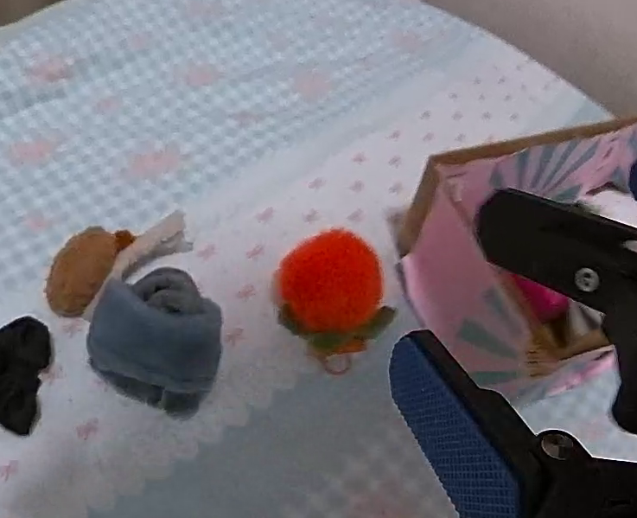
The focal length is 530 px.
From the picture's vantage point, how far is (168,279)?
30.9 centimetres

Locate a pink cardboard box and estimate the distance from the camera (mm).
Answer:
[456, 257], 361 mm

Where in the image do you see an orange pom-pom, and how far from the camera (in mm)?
(330, 284), 347 mm

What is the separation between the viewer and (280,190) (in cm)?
45.2

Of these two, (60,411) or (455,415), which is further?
(60,411)

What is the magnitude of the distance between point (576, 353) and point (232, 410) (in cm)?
21.9

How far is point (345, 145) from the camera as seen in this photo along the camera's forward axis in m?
0.505

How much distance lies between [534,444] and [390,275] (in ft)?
1.121

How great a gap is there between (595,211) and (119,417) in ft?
1.492

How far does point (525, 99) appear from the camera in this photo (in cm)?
63.1

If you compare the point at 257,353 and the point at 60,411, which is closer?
the point at 60,411

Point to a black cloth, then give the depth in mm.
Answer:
[4, 371], 284 mm

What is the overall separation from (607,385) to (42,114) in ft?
1.804

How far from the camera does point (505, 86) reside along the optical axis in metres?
0.637

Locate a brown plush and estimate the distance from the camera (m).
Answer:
(84, 271), 0.323 m

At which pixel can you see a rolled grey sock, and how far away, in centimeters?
(156,338), 28.7 centimeters

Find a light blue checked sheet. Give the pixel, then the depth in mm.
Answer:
[136, 135], 456 mm

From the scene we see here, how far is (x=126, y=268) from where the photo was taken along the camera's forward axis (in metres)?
0.346

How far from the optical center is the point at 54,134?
42.9cm

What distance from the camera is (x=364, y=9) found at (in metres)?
0.679

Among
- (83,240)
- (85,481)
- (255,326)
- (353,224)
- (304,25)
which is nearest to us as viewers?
(85,481)

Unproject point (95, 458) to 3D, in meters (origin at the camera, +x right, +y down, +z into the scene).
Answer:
(-0.126, 0.125, 0.290)

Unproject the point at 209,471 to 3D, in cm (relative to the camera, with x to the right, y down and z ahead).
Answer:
(-5.9, 13.0, 30.3)
